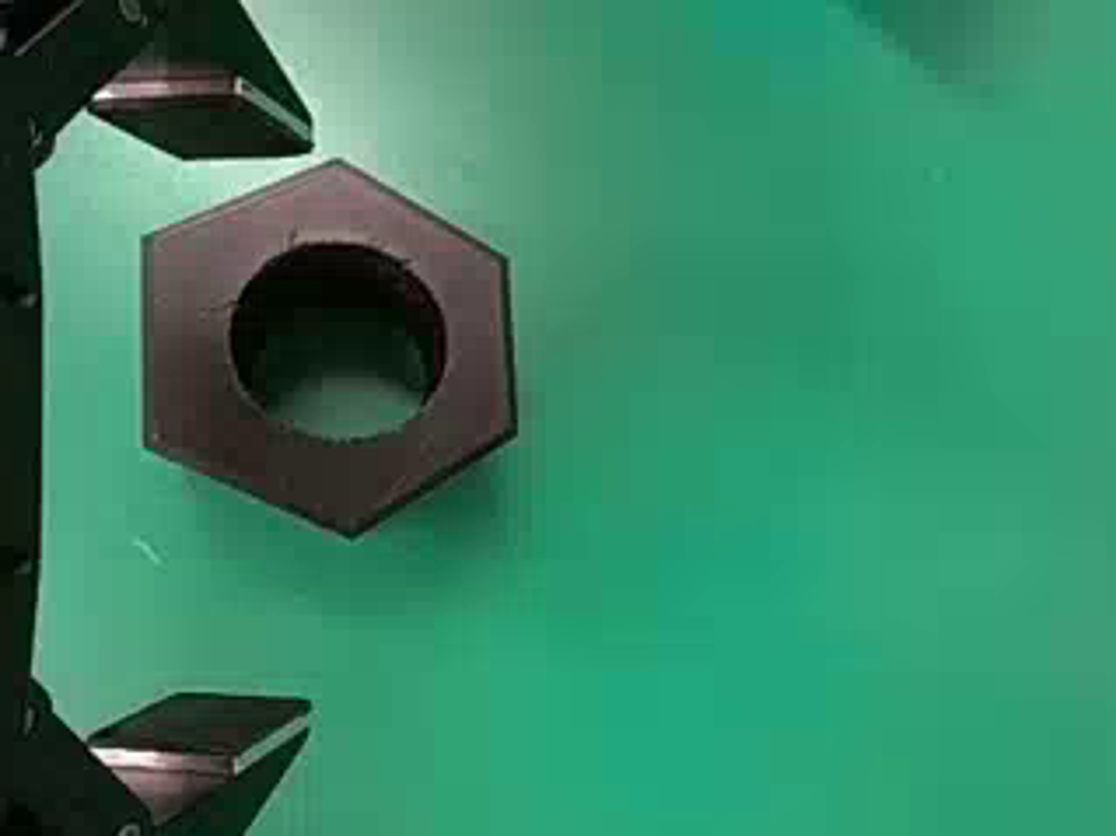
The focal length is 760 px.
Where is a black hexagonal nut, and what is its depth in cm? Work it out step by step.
Pixel: (330, 218)
Edge pixels: (330, 162), (330, 526)
Size in the image = 526 - 162 = 364 px
Actual size ≈ 9.1 cm
Depth = focal length · actual size / size in the image = 760 · 9.1 / 364 = 19.0 cm
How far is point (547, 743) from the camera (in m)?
0.25
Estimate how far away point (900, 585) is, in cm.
31.6
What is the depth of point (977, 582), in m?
0.33
